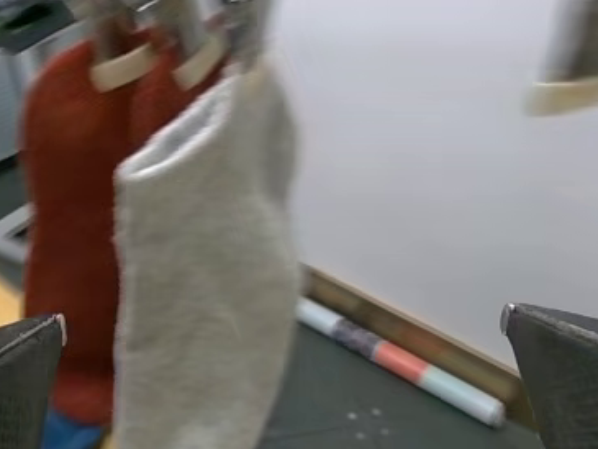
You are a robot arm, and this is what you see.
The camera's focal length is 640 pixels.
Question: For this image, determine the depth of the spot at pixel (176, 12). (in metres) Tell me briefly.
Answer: The spot at pixel (176, 12) lies at roughly 0.210 metres from the camera.

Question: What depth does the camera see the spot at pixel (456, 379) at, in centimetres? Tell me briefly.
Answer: The camera sees the spot at pixel (456, 379) at a depth of 115.1 centimetres.

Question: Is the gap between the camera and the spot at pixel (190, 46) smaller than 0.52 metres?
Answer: yep

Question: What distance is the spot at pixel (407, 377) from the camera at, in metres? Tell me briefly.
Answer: From where the picture was taken, the spot at pixel (407, 377) is about 1.183 metres away.

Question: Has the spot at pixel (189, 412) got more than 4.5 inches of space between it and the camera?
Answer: yep

